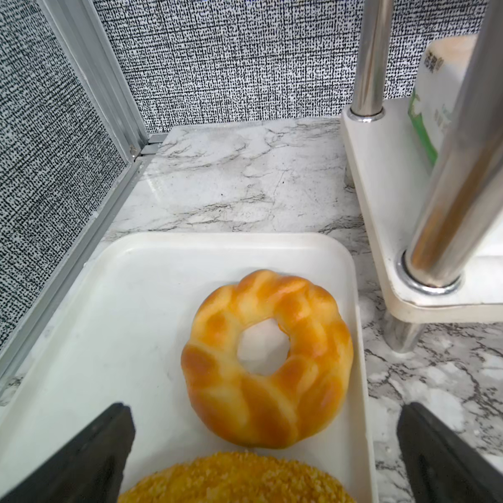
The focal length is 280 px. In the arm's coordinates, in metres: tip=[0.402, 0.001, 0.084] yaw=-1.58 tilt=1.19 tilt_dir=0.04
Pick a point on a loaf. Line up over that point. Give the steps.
Loaf: at (235, 477)
Where the gripper would land: (272, 446)
Offset right in the picture ≈ -0.015 m
Offset up in the picture ≈ -0.012 m
Picture right, in the arm's axes = (cos(yaw), sin(yaw)) = (cos(-1.58), sin(-1.58)) = (-0.009, -1.000)
Picture up, in the arm's axes = (-sin(yaw), cos(yaw)) = (1.000, -0.009)
Move = offset right * picture right + offset up * picture up = -0.015 * (-0.009, -1.000) + (-0.012) * (1.000, -0.009) = (-0.012, 0.015) m
Goal = tip + move = (0.402, 0.001) + (-0.012, 0.015) = (0.390, 0.016) m
Distance to move = sqrt((-0.012)^2 + 0.015^2) = 0.019 m
Lined up before the move (within 0.02 m)? 0.019 < 0.02, so yes
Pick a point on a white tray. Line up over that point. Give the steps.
White tray: at (131, 304)
Where the gripper would land: (272, 446)
Offset right in the picture ≈ -0.112 m
Offset up in the picture ≈ 0.096 m
Picture right, in the arm's axes = (cos(yaw), sin(yaw)) = (cos(-1.58), sin(-1.58)) = (-0.009, -1.000)
Picture up, in the arm's axes = (-sin(yaw), cos(yaw)) = (1.000, -0.009)
Move = offset right * picture right + offset up * picture up = -0.112 * (-0.009, -1.000) + 0.096 * (1.000, -0.009) = (0.097, 0.111) m
Goal = tip + move = (0.402, 0.001) + (0.097, 0.111) = (0.499, 0.112) m
Distance to move = sqrt(0.097^2 + 0.111^2) = 0.147 m
Lined up before the move (within 0.02 m)? 0.147 >= 0.02, so no
